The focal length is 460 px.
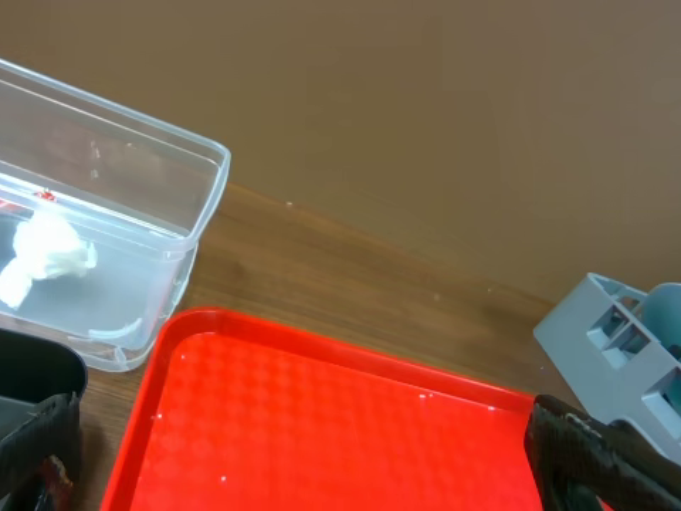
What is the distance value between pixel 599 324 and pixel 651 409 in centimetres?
11.0

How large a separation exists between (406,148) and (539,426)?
1.765ft

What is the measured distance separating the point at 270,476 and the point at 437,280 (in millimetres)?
404

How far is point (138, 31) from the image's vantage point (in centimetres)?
51.4

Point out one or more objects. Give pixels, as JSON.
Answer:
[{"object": "clear tub", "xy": [193, 213]}]

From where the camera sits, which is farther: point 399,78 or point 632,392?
point 399,78

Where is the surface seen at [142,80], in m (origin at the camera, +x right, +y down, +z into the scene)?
(-0.240, -0.213, 0.540)

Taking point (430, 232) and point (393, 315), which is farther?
point (430, 232)

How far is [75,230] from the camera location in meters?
0.258

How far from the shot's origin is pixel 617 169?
24.89 inches

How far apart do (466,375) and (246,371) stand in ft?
0.767

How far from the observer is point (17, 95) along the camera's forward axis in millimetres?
366

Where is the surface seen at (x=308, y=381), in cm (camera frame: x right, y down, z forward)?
(-2.5, 9.7, 35.6)

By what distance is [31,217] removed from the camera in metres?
0.246

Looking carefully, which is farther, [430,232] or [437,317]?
[430,232]

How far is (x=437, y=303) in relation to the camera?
0.569m

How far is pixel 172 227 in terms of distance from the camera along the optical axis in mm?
432

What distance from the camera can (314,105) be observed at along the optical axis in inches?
22.39
